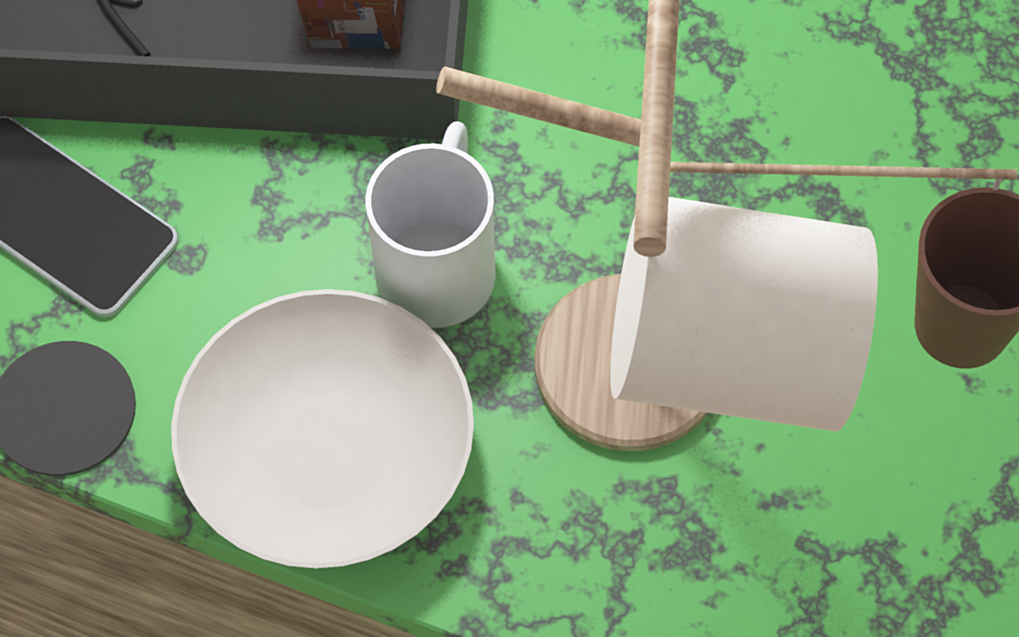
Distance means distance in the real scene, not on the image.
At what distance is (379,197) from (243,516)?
21.0 cm

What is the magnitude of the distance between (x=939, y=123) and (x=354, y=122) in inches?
15.04

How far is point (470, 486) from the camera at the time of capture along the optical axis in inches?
55.87

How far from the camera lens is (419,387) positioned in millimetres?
1429

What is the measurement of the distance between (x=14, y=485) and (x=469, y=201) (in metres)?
1.02

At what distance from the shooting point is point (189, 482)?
4.521 feet

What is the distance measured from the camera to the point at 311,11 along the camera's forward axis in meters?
1.51

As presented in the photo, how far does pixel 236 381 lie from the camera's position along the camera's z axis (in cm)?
143.0

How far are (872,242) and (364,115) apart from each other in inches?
22.45

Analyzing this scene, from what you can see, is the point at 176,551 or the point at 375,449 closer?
the point at 375,449

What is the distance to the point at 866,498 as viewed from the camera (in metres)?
1.41

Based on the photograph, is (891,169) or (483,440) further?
(483,440)

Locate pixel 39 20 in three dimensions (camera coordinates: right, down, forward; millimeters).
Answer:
(-315, -200, 1563)

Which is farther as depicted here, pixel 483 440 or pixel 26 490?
pixel 26 490

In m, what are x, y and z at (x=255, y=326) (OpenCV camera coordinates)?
(-0.155, 0.005, 1.429)

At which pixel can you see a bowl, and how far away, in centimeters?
[322,428], 143.2 centimeters

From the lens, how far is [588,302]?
145.7cm

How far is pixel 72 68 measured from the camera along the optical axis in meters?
1.47
